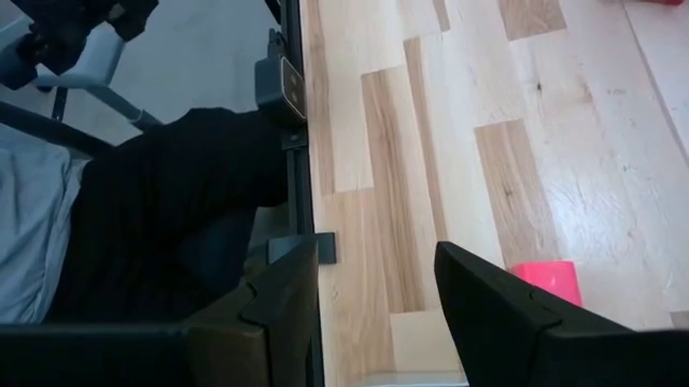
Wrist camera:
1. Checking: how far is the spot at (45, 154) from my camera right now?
~23.5 inches
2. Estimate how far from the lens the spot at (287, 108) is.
~11.3 inches
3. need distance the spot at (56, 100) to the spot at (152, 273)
~71.4 inches
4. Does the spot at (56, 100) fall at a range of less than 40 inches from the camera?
No
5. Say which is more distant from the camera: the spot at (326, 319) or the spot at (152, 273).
The spot at (152, 273)
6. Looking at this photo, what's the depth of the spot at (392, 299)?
~10.4 inches
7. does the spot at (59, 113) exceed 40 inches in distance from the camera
Yes
